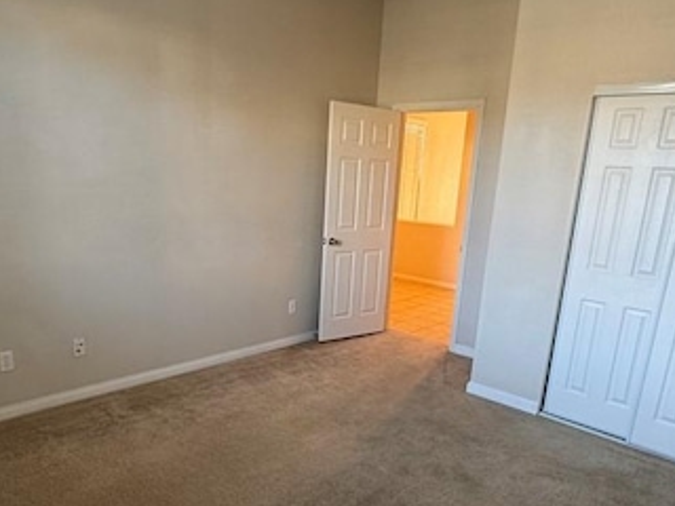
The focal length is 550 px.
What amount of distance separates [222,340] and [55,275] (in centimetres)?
139

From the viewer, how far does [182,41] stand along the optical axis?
3.74m

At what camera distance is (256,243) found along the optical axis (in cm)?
440

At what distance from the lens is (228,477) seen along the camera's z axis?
8.45ft

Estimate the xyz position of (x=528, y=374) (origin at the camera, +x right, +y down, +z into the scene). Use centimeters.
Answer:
(128, 83, 362)

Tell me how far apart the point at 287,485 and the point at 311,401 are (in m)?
1.04

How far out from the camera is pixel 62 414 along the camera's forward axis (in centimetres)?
319

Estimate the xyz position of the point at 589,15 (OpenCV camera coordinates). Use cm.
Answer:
(142, -130, 331)

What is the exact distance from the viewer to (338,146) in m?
4.70

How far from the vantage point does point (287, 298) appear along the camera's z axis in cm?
472

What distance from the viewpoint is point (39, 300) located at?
3.18 metres

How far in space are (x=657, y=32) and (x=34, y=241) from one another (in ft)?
11.7

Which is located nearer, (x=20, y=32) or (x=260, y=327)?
(x=20, y=32)

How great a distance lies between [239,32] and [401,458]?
10.0 ft

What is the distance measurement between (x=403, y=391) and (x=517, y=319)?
36.5 inches

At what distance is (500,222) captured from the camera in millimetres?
3709

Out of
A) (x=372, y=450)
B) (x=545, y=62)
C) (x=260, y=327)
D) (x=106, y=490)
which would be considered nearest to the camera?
(x=106, y=490)

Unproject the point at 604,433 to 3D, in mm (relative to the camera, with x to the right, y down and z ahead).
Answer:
(1648, 1129, 3285)

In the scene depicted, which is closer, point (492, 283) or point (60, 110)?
point (60, 110)

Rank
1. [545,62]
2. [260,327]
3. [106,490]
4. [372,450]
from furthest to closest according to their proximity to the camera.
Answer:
[260,327], [545,62], [372,450], [106,490]

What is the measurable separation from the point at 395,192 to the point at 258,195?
1.46 metres

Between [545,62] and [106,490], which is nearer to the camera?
[106,490]

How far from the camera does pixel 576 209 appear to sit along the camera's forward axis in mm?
3387
